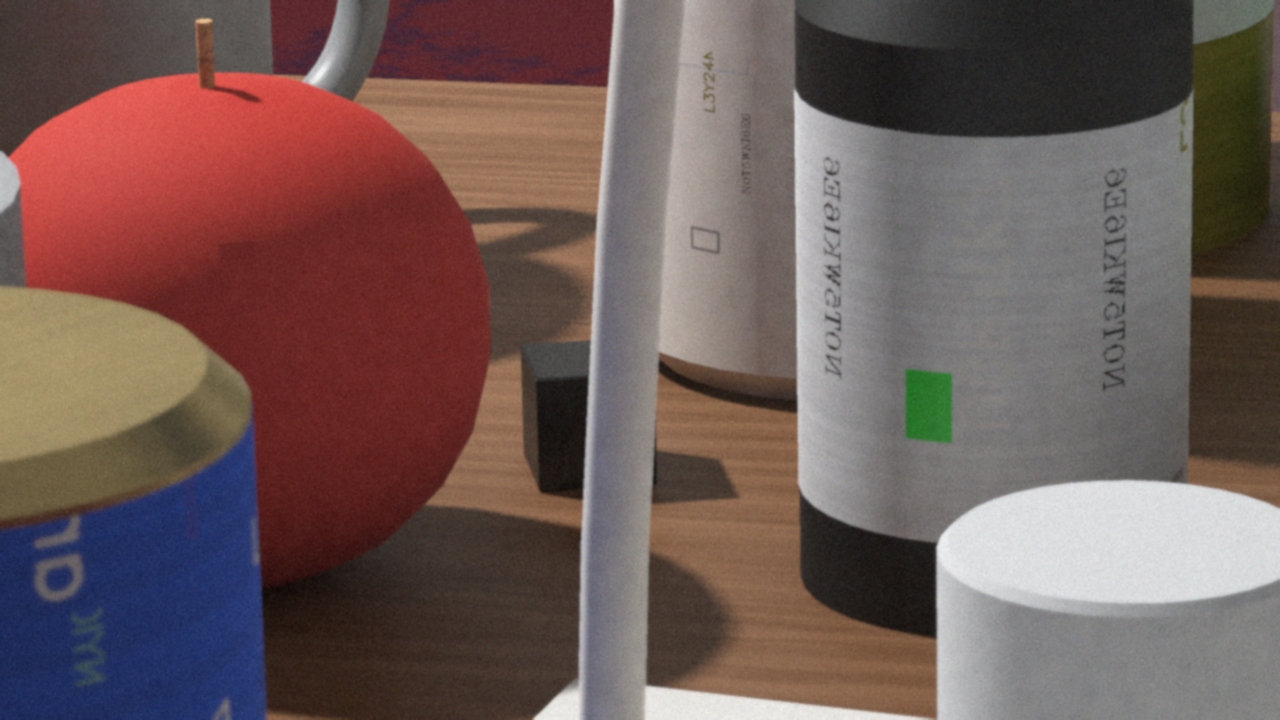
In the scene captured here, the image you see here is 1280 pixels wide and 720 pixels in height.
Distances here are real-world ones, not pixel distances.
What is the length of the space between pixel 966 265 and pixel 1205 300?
0.610 ft

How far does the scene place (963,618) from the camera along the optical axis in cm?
65.6

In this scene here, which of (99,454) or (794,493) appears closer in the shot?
(99,454)

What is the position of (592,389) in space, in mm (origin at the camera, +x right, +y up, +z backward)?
(-5, -3, -555)

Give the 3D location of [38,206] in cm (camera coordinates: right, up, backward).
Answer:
(-8.9, 2.3, -75.8)

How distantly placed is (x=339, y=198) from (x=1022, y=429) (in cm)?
10.6

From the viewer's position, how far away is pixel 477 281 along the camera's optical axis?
0.78 meters

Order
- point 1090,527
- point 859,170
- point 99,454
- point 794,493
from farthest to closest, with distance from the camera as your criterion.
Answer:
1. point 794,493
2. point 859,170
3. point 1090,527
4. point 99,454

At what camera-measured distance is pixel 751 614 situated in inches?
30.45

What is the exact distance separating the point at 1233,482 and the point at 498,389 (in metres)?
0.13

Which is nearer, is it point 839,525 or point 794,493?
point 839,525

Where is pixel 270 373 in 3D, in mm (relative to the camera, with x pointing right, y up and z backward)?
(-54, -2, -746)

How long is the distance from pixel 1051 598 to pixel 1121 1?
12.7 centimetres

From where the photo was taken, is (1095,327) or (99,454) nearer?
(99,454)

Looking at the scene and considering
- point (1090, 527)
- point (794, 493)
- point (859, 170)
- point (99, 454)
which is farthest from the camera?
point (794, 493)

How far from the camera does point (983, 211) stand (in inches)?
29.17

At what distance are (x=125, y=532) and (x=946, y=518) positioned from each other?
0.31 meters

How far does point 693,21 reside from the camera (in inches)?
33.60

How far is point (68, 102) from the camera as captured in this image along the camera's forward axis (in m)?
0.90

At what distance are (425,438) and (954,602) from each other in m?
0.13

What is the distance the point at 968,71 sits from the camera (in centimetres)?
73.5

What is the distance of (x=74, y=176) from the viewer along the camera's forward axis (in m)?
0.76

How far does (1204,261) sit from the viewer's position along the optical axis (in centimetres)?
94.5
